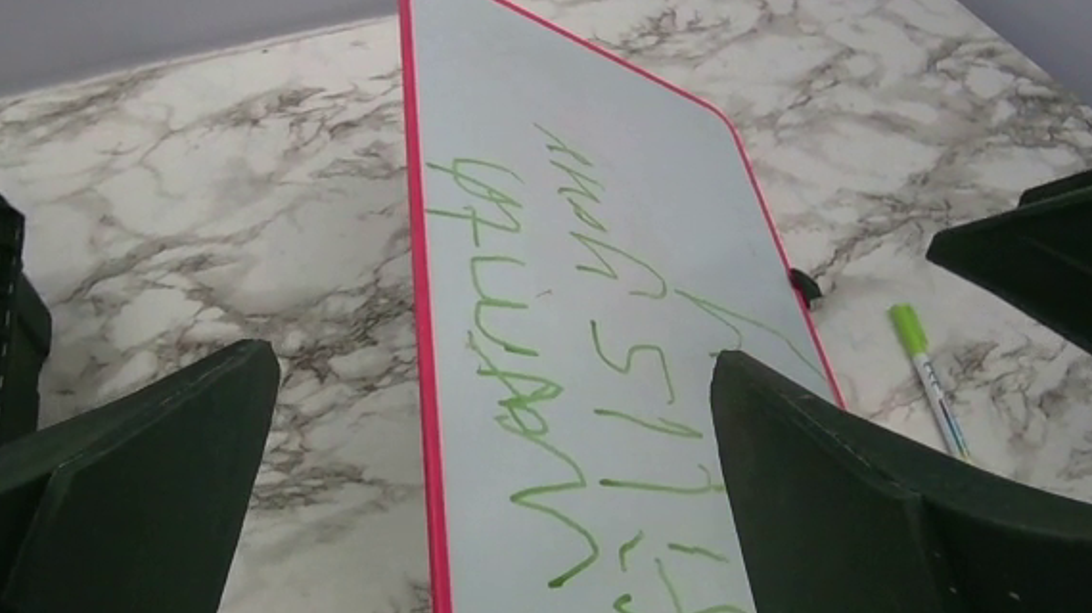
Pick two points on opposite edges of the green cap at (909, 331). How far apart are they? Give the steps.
True size ~ 3.7 cm
Opposite edges: (898, 306), (920, 353)
Size in pixels = sqrt((920 - 898)**2 + (353 - 306)**2) = 52 px
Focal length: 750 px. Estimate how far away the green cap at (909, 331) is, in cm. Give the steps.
Depth = focal length * true size / size in pixels = 750 * 3.7 / 52 = 53.4 cm
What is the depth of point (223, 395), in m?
0.122
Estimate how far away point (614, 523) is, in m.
0.309
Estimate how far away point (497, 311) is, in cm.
33.9
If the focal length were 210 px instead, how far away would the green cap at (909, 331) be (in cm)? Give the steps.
Depth = focal length * true size / size in pixels = 210 * 3.7 / 52 = 14.9 cm
